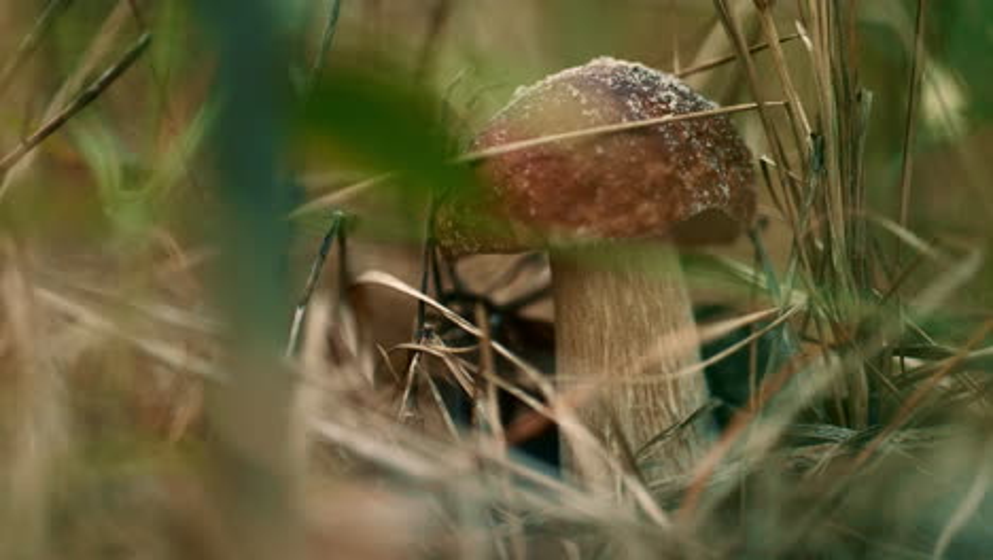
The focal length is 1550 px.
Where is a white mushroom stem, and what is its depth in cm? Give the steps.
Position in the image: (629, 361)
Edge pixels: (610, 251), (650, 478)
Apparent span = √((650 − 610)² + (478 − 251)²) = 230 px
Actual span ≈ 5.3 cm
Depth = focal length × actual span / apparent span = 1550 × 5.3 / 230 = 35.7 cm
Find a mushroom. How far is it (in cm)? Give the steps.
Position in the image: (614, 245)
Edge pixels: (584, 66), (652, 478)
Apparent span = √((652 − 584)² + (478 − 66)²) = 418 px
Actual span ≈ 8.8 cm
Depth = focal length × actual span / apparent span = 1550 × 8.8 / 418 = 32.6 cm
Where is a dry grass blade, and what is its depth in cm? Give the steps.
Position in the image: (512, 149)
Edge pixels: (291, 213), (779, 102)
Apparent span = √((779 − 291)² + (213 − 102)²) = 500 px
Actual span ≈ 11.0 cm
Depth = focal length × actual span / apparent span = 1550 × 11.0 / 500 = 34.1 cm
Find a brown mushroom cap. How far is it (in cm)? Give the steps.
Position in the image: (605, 168)
Edge pixels: (440, 206), (745, 147)
Apparent span = √((745 − 440)² + (206 − 147)²) = 311 px
Actual span ≈ 6.5 cm
Depth = focal length × actual span / apparent span = 1550 × 6.5 / 311 = 32.4 cm
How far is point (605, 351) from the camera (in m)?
0.35
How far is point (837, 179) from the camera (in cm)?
30.5
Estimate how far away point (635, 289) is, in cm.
35.7
